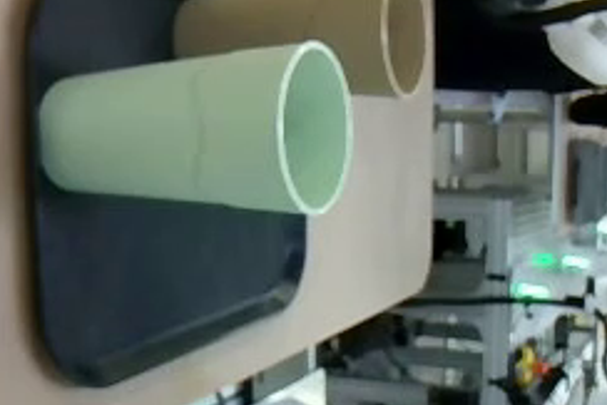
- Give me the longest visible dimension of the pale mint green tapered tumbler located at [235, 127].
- about 6.7 inches
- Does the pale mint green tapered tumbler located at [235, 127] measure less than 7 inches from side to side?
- yes
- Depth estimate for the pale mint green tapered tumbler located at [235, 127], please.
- about 16.4 inches
